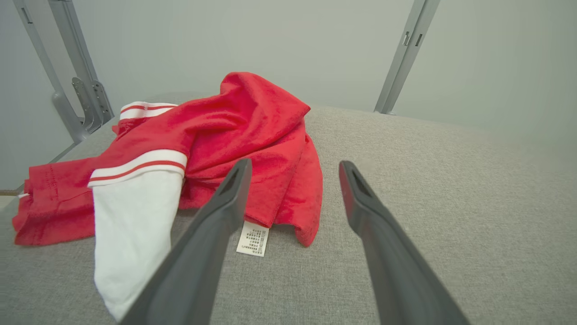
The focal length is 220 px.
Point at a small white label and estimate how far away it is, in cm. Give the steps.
Position in the image: (251, 246)
Edges: (241, 236), (266, 243)
Size in pixels = √((266 − 241)² + (243 − 236)²) = 26 px
Actual size ≈ 2.4 cm
Depth = focal length × actual size / size in pixels = 220 × 2.4 / 26 = 20.3 cm
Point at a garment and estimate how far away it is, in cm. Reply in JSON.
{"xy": [185, 140], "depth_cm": 19.0}
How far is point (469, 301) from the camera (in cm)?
17.7
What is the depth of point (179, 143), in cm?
18.5
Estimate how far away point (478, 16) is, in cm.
58.3
